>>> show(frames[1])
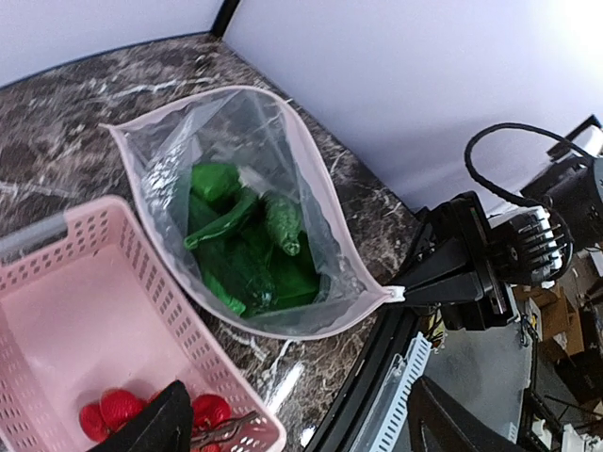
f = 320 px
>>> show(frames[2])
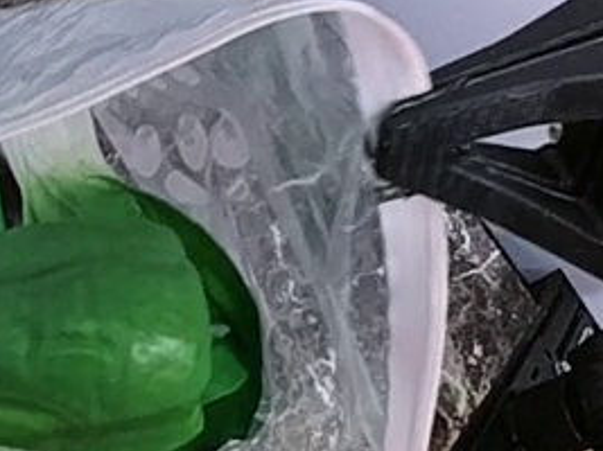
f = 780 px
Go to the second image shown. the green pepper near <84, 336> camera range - 20.6 centimetres
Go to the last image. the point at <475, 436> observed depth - 54.9 centimetres
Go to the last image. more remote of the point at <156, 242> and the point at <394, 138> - The point at <156, 242>
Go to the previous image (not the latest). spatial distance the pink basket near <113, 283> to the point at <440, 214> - 33.5 centimetres
